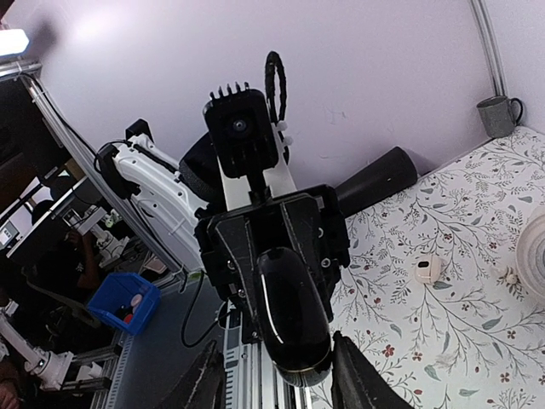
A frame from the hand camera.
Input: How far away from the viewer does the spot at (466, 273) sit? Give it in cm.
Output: 38.8 cm.
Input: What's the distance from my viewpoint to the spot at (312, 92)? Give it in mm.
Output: 597 mm.
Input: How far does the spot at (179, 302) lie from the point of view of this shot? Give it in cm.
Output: 73.3 cm.
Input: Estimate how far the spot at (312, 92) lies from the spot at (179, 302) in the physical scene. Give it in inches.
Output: 24.7 in.
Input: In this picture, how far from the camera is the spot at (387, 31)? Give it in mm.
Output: 526 mm.
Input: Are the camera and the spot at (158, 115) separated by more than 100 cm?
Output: No.
